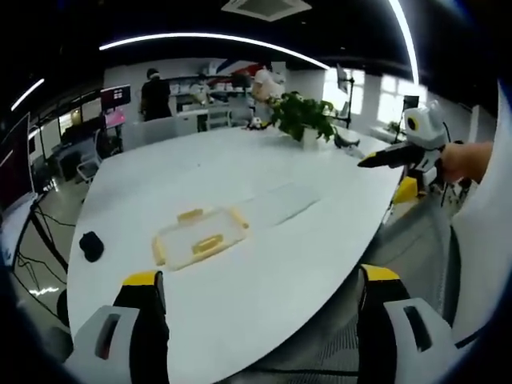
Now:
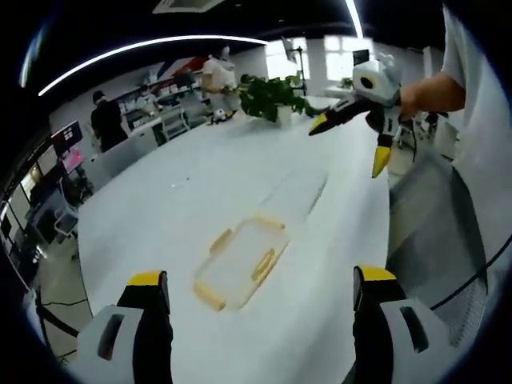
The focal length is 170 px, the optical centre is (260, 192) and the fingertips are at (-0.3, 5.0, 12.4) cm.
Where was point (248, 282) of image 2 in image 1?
[192, 254]
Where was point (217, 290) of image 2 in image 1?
[167, 249]
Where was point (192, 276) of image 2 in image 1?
[157, 232]
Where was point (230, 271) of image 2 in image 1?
[184, 241]
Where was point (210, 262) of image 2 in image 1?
[175, 229]
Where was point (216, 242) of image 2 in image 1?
[185, 214]
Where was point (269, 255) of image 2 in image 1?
[215, 239]
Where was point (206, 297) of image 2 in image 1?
[156, 251]
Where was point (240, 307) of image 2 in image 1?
[176, 269]
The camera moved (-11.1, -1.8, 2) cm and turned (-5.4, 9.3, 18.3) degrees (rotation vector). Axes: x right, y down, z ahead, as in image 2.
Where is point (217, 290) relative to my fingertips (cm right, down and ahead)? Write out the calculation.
In image 1: (167, 249)
Lens distortion: too large to triangulate
Depth ≈ 24.1 cm
Right of the camera ≈ -7.0 cm
Down from the camera ≈ 16.2 cm
From the fingertips = (right, down, depth) - fingertips = (-7.0, 16.2, 24.1) - (-0.3, 5.0, 12.4) = (-6.7, 11.2, 11.7) cm
Between the fingers? no
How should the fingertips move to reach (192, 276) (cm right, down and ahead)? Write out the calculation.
In image 1: (157, 232)
Lens distortion: too large to triangulate
Depth ≈ 26.4 cm
Right of the camera ≈ -12.4 cm
Down from the camera ≈ 15.3 cm
From the fingertips = (right, down, depth) - fingertips = (-12.4, 15.3, 26.4) - (-0.3, 5.0, 12.4) = (-12.1, 10.3, 14.0) cm
Between the fingers? no
